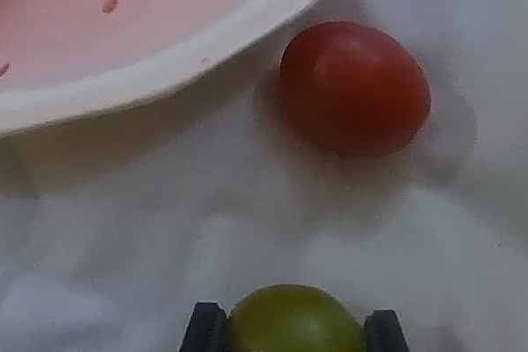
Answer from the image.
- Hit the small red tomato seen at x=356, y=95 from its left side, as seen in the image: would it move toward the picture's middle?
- no
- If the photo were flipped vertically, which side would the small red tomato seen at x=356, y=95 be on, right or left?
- right
